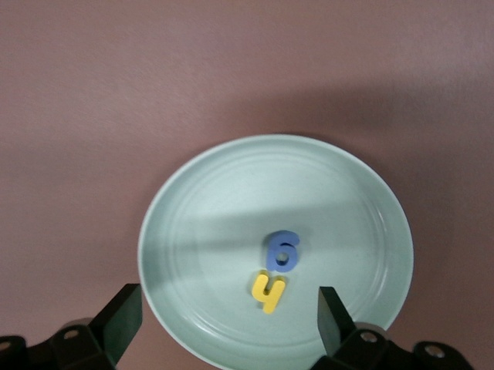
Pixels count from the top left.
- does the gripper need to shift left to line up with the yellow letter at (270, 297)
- No.
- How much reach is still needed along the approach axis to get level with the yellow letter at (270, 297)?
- 74 mm.
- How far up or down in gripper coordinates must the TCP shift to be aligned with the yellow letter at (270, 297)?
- Down by 32 mm.
